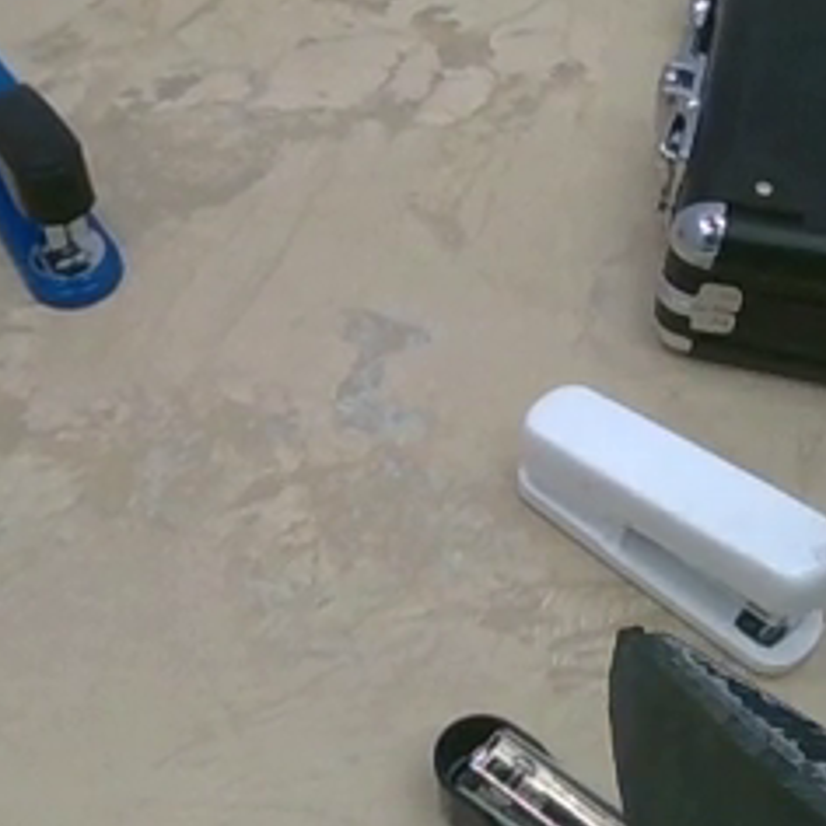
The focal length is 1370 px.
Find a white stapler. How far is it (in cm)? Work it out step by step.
Position in the image: (729, 551)
Edges: (523, 443), (819, 610)
Span in the image = √((819 − 523)² + (610 − 443)²) = 340 px
Physical span ≈ 10.0 cm
Depth = focal length × physical span / span in the image = 1370 × 10.0 / 340 = 40.3 cm
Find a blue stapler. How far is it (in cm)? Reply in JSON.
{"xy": [12, 148], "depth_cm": 48.4}
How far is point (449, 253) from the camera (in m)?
0.519
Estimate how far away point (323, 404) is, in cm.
47.8
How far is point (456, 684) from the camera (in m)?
0.410
